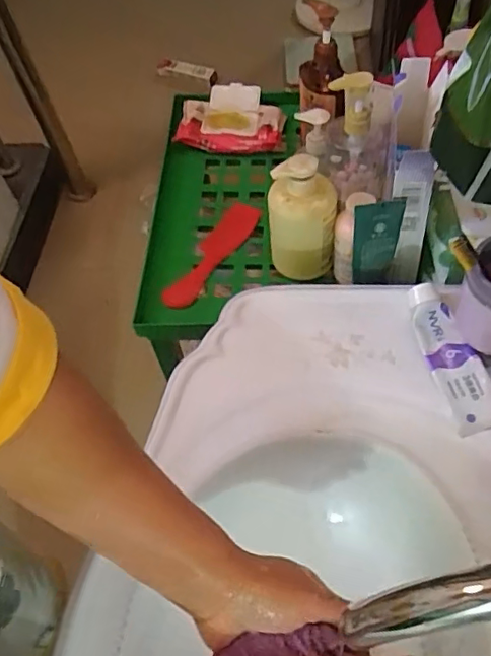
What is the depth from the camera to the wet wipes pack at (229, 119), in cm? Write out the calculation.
Opposite edges: (179, 120), (285, 120)
Physical size parallel to the image plane: about 18.6 cm
Apparent size = 285 - 179 = 106 px
Focal length: about 570 px
Distance = focal length * physical size / apparent size = 570 * 18.6 / 106 = 100.0 cm
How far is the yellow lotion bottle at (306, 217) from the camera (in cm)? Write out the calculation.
Opposite edges: (302, 152), (302, 282)
Physical size parallel to the image plane: about 16.9 cm
Apparent size = 282 - 152 = 130 px
Distance = focal length * physical size / apparent size = 570 * 16.9 / 130 = 74.1 cm
